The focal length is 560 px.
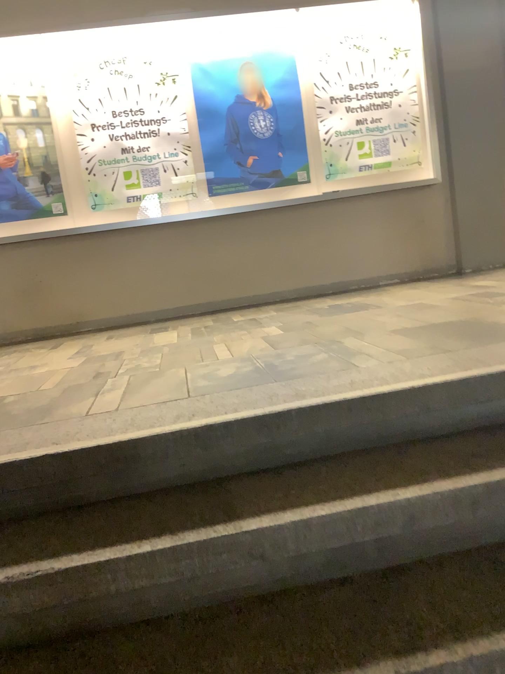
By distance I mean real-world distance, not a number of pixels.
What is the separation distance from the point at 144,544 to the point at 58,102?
12.9 feet

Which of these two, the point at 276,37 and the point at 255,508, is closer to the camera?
the point at 255,508

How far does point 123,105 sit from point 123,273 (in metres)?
1.28

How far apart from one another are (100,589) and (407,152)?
428cm

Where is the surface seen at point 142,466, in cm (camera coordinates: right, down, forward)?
(-28, 35, 146)

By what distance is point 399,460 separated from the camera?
56.2 inches

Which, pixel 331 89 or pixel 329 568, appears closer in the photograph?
pixel 329 568

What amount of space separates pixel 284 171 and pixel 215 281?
3.43 ft

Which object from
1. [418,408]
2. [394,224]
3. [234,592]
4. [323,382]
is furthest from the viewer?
[394,224]

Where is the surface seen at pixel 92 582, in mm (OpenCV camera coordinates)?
(-334, 528, 1173)

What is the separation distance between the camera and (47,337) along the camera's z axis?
436 cm

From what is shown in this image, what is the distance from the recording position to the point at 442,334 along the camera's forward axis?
214 centimetres

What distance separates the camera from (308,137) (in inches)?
177

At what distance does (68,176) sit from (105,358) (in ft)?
6.74

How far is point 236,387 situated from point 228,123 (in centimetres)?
319

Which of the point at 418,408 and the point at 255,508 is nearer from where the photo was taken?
the point at 255,508

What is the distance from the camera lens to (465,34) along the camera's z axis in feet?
14.9

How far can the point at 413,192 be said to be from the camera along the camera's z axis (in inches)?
185

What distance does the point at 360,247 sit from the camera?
469 cm

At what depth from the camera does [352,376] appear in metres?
1.69

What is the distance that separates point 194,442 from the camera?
146 centimetres

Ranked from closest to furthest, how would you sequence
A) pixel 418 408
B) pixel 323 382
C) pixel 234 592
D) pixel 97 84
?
pixel 234 592, pixel 418 408, pixel 323 382, pixel 97 84

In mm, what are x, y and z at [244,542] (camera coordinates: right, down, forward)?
(-14, 458, 1206)
